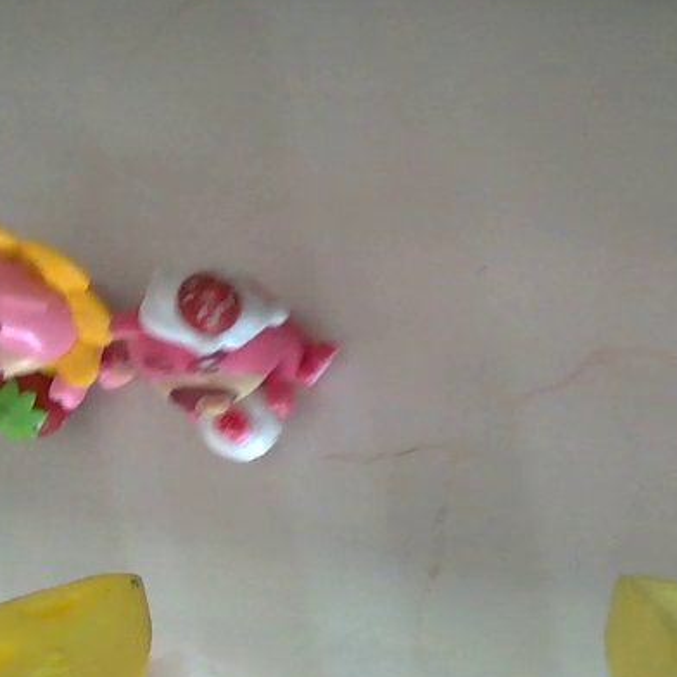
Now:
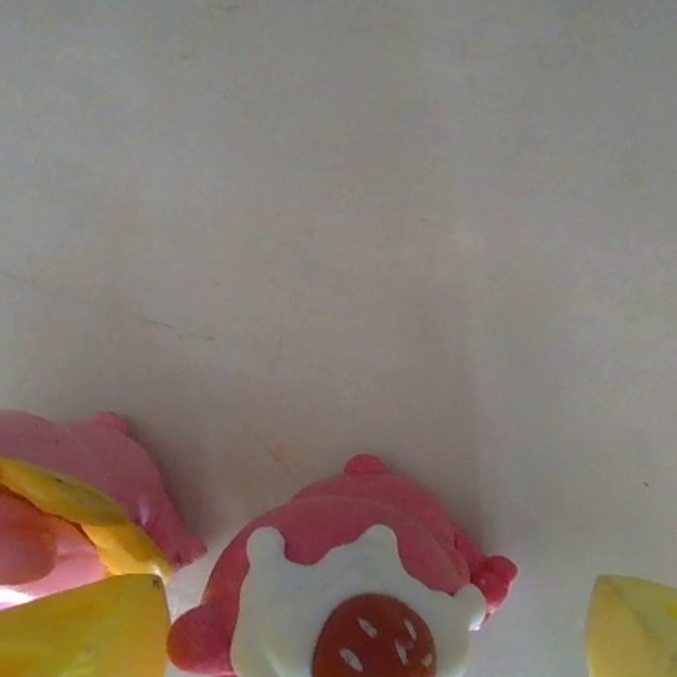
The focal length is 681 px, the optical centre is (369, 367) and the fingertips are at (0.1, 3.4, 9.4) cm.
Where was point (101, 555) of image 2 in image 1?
[74, 316]
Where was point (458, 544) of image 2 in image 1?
[294, 338]
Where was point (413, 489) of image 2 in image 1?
[271, 299]
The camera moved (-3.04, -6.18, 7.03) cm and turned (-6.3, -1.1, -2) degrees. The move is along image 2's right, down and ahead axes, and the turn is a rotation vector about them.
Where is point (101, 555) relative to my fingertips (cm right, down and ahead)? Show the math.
Same point in image 1: (74, 316)
Lens distortion: small
Without the rotation = (74, 316) rotated by (6.3, 1.1, 2) degrees = (88, 230)
Shift in y = 230 - 555 = -325 px
Pixels from centre = 230 - 367 = -137 px
Depth = (focal length * move down - pixels from centre * move ahead) / shift = (681 * (-6.18) - (-137) * 7.03) / (-325) = (-4208.58 - (-963.11)) / (-325) = -3245.47 / (-325) = 10.0 cm
Right of the camera = (x - centre x) * depth / focal length = (101 - 369) * 10.0 / 681 = -3.9 cm
Down from the camera = (y - centre y) * depth / focal length = (555 - 367) * 10.0 / 681 = 2.8 cm
Offset = (right, down, depth) - fingertips = (-3.9, 2.8, 10.0) - (0.1, 3.4, 9.4) = (-4.0, -0.6, 0.6) cm
Between the fingers? maybe
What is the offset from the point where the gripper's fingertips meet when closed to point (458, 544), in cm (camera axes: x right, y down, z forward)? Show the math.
Same point in image 1: (294, 338)
Lens distortion: small
Without the rotation = (294, 338) rotated by (6.3, 1.1, 2) degrees = (309, 260)
Shift in y = 260 - 544 = -284 px
Pixels from centre = 260 - 367 = -107 px
Depth = (focal length * move down - pixels from centre * move ahead) / shift = (681 * (-6.18) - (-107) * 7.03) / (-284) = (-4208.58 - (-752.21)) / (-284) = -3456.37 / (-284) = 12.2 cm
Right of the camera = (x - centre x) * depth / focal length = (458 - 369) * 12.2 / 681 = 1.6 cm
Down from the camera = (y - centre y) * depth / focal length = (544 - 367) * 12.2 / 681 = 3.2 cm
Offset = (right, down, depth) - fingertips = (1.6, 3.2, 12.2) - (0.1, 3.4, 9.4) = (1.5, -0.2, 2.8) cm
Between the fingers? no
